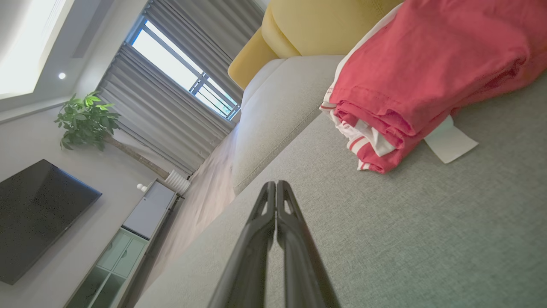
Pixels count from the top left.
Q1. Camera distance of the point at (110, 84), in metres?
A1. roughly 3.28 metres

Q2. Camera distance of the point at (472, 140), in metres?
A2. roughly 0.15 metres

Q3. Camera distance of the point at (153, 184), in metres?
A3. roughly 2.84 metres

